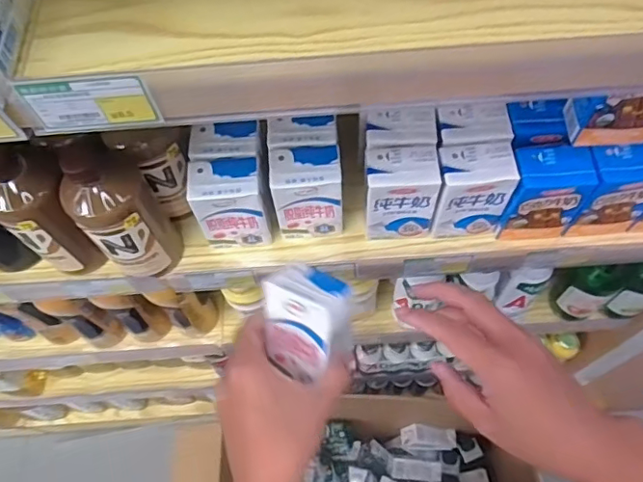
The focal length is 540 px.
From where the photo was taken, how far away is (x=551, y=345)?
37.97 inches

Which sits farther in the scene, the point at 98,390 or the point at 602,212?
the point at 98,390

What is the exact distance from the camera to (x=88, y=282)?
1.850ft

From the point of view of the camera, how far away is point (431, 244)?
0.56 m

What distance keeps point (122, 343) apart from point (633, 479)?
2.287 feet

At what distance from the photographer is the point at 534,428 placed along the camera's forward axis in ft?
1.15

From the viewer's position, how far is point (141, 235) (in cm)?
48.7

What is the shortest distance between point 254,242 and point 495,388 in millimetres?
289

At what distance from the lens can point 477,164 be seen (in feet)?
1.57

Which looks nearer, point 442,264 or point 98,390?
point 442,264

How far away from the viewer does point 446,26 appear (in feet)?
1.05

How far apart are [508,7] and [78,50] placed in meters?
0.26

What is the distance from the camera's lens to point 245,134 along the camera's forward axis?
19.93 inches

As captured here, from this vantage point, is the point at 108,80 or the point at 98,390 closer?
the point at 108,80

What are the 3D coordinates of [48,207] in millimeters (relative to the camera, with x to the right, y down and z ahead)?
(-243, -30, 484)

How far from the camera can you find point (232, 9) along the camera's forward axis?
1.113 ft

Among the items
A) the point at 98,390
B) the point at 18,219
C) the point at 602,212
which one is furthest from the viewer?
the point at 98,390

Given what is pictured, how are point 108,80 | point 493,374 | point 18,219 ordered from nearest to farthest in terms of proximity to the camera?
1. point 108,80
2. point 493,374
3. point 18,219

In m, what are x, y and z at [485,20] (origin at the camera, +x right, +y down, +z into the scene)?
(0.097, -0.130, 0.321)

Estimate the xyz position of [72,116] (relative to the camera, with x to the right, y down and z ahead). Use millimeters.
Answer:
(-147, -74, 322)

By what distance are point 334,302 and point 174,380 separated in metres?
0.83

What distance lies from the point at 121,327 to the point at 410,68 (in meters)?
0.62

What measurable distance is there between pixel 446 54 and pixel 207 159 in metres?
0.25
